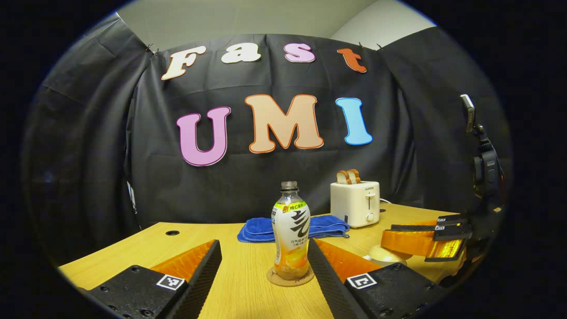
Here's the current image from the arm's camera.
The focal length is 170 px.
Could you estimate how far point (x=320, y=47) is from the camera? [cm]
87.6 centimetres.
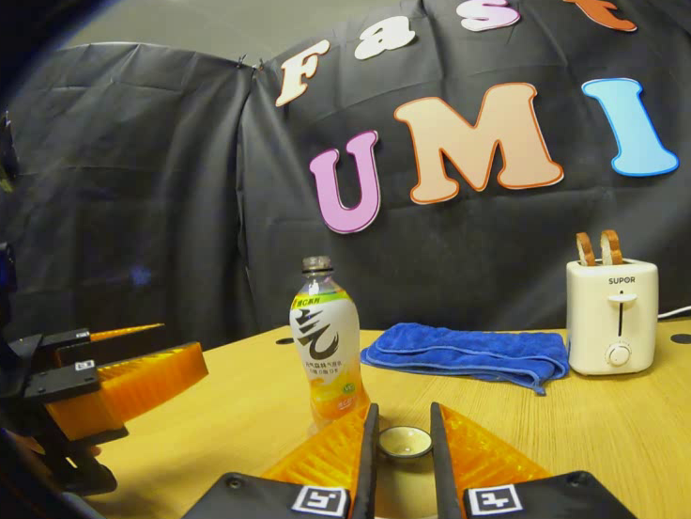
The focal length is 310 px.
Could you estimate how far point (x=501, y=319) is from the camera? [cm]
63.0 centimetres.
